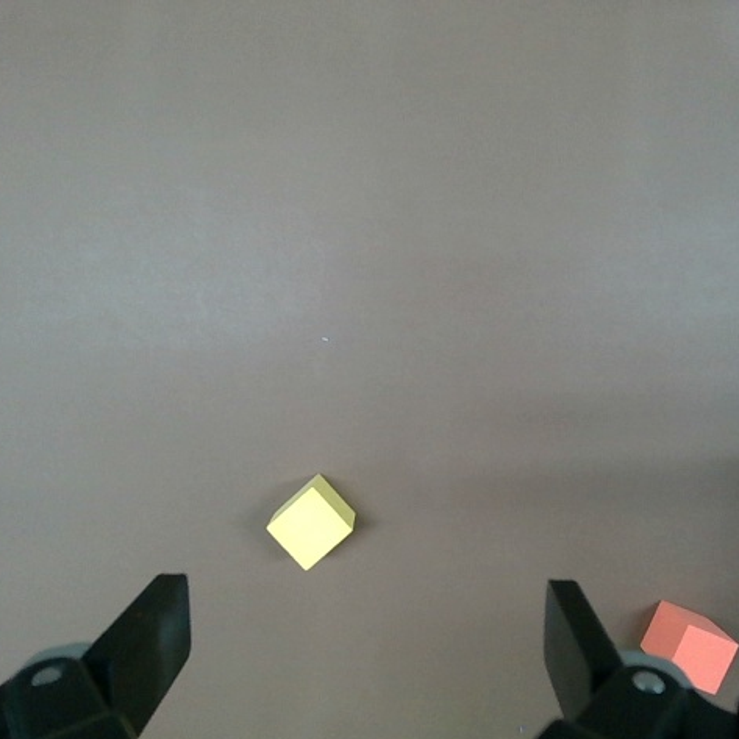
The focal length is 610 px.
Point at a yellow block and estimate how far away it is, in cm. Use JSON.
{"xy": [313, 522], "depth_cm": 60.2}
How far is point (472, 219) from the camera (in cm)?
64.2
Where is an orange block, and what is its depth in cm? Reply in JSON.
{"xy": [680, 636], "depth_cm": 62.7}
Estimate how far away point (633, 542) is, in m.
0.676
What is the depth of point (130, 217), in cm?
63.0
